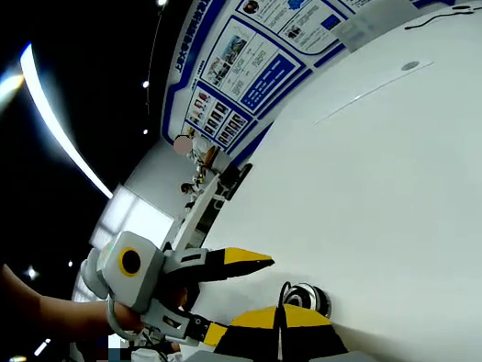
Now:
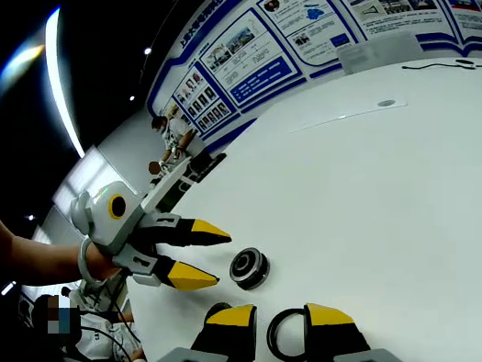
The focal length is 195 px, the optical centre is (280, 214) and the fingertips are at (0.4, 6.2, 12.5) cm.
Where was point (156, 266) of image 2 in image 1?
[189, 328]
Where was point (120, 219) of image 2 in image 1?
[138, 274]
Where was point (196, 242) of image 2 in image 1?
[235, 273]
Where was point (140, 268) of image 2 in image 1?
[171, 330]
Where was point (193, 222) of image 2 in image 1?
[224, 253]
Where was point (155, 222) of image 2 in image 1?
[180, 264]
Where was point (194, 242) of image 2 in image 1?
[232, 274]
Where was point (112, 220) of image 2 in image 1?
[129, 279]
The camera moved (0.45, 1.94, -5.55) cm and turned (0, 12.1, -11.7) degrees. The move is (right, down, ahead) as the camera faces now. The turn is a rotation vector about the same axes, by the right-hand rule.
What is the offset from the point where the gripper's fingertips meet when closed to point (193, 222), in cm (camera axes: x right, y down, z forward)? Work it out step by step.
Same point in image 1: (224, 253)
Lens distortion: too large to triangulate
Estimated depth ≈ 20.5 cm
Right of the camera ≈ -9.8 cm
Down from the camera ≈ 0.9 cm
From the fingertips = (right, down, depth) − fingertips = (-9.8, 0.9, 20.5) − (0.4, 6.2, 12.5) = (-10.2, -5.3, 8.0) cm
Would closing now pinch that exact spot? no
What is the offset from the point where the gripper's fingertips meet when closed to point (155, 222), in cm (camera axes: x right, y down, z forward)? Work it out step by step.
Same point in image 1: (180, 264)
Lens distortion: too large to triangulate
Estimated depth ≈ 19.8 cm
Right of the camera ≈ -14.8 cm
Down from the camera ≈ 1.0 cm
From the fingertips = (right, down, depth) − fingertips = (-14.8, 1.0, 19.8) − (0.4, 6.2, 12.5) = (-15.2, -5.2, 7.3) cm
Would closing now pinch that exact spot? no
